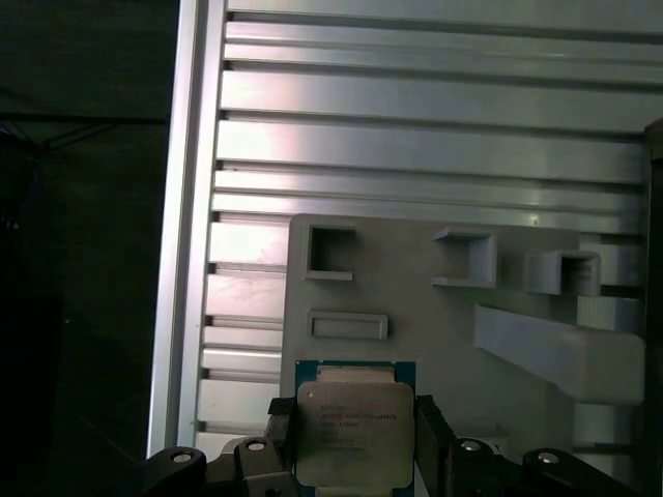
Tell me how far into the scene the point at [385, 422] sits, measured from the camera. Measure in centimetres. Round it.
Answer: Looks like 15 centimetres.
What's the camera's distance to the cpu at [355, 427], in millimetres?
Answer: It's about 148 millimetres away.
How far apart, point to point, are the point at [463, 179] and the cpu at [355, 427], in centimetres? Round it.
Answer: I'd say 23 centimetres.
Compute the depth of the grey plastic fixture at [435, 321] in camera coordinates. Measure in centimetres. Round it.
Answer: Roughly 30 centimetres from the viewpoint.
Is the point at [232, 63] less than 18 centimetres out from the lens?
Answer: No.
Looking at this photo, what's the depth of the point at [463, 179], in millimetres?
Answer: 316 millimetres.
